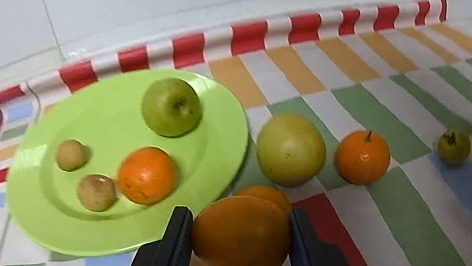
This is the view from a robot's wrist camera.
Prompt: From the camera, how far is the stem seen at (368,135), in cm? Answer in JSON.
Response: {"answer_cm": 21.6}

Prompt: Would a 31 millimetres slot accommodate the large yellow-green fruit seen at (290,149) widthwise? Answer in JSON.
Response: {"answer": false}

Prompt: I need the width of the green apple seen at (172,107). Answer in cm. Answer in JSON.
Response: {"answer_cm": 4.9}

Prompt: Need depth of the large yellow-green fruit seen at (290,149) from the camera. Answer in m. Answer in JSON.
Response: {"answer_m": 0.212}

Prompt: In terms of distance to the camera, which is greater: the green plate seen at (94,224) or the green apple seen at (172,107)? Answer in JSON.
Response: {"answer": "green apple"}

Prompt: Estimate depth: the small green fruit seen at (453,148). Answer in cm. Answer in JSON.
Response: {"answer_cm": 22.1}

